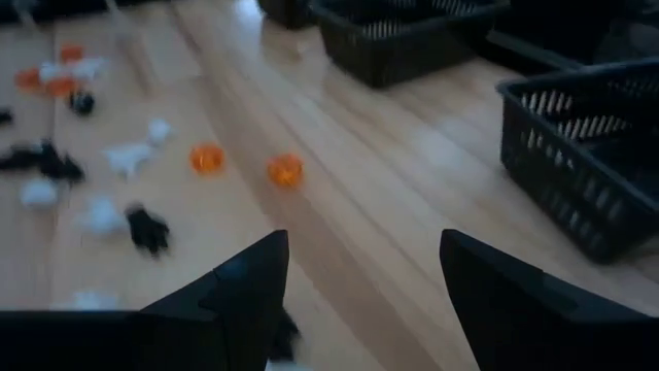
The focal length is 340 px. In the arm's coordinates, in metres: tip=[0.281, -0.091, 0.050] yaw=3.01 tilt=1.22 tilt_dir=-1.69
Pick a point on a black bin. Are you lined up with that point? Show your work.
Black bin: at (598, 144)
Going straight down, the gripper lands at: (361, 330)
Offset right in the picture ~ 0.173 m
Offset up in the picture ~ 0.124 m
Picture right, in the arm's axes = (cos(yaw), sin(yaw)) = (cos(3.01), sin(3.01)) = (-0.991, 0.131)
Picture up, in the arm's axes = (-sin(yaw), cos(yaw)) = (-0.131, -0.991)
Move = offset right * picture right + offset up * picture up = 0.173 * (-0.991, 0.131) + 0.124 * (-0.131, -0.991) = (-0.188, -0.100) m
Goal = tip + move = (0.281, -0.091) + (-0.188, -0.100) = (0.093, -0.191) m
Length of the move = sqrt((-0.188)**2 + (-0.100)**2) = 0.213 m
Lined up (within 0.02 m)? 0.213 >= 0.02, so no
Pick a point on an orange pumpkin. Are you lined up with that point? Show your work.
Orange pumpkin: at (284, 166)
Going straight down, the gripper lands at: (361, 330)
Offset right in the picture ~ -0.044 m
Offset up in the picture ~ 0.100 m
Picture right, in the arm's axes = (cos(yaw), sin(yaw)) = (cos(3.01), sin(3.01)) = (-0.991, 0.131)
Picture up, in the arm's axes = (-sin(yaw), cos(yaw)) = (-0.131, -0.991)
Move = offset right * picture right + offset up * picture up = -0.044 * (-0.991, 0.131) + 0.100 * (-0.131, -0.991) = (0.031, -0.105) m
Goal = tip + move = (0.281, -0.091) + (0.031, -0.105) = (0.312, -0.196) m
Length of the move = sqrt(0.031**2 + (-0.105)**2) = 0.109 m
Lined up (within 0.02 m)? 0.109 >= 0.02, so no
